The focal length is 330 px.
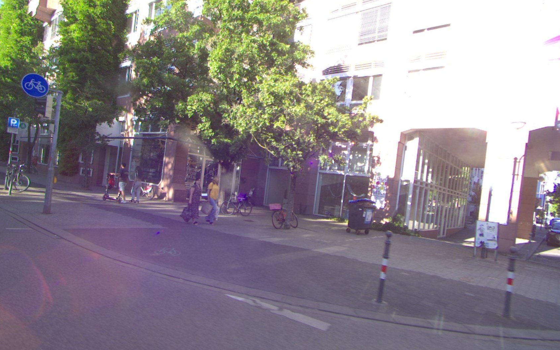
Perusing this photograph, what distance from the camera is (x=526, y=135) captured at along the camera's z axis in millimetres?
13512

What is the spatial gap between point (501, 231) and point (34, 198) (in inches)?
709

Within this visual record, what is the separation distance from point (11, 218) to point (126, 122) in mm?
14126

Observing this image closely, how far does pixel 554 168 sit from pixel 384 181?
15.1m

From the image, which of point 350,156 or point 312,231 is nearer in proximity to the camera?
point 312,231

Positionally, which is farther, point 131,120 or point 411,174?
point 131,120

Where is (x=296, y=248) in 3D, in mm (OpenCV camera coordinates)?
(443, 1927, 8841)

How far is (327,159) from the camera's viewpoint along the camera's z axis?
12.1 metres

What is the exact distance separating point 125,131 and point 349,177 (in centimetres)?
1441

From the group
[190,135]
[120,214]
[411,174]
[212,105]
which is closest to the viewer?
[120,214]

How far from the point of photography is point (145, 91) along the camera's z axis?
41.7 ft

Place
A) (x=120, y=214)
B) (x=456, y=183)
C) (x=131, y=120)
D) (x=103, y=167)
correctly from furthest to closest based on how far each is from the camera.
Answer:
(x=456, y=183)
(x=103, y=167)
(x=131, y=120)
(x=120, y=214)

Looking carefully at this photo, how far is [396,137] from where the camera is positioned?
16719mm

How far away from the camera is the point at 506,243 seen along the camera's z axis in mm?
13497

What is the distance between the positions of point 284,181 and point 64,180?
15353 millimetres

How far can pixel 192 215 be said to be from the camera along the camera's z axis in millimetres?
10945

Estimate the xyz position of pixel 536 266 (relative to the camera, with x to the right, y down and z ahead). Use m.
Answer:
(8.54, 2.94, 11.22)

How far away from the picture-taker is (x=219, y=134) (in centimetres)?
1270

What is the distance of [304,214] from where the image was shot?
19.6 m

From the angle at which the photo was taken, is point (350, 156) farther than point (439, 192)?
No

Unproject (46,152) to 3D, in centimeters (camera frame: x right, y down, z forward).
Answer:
(-2691, -247, 3681)

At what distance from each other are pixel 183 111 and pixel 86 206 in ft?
15.8

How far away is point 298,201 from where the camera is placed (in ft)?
65.9
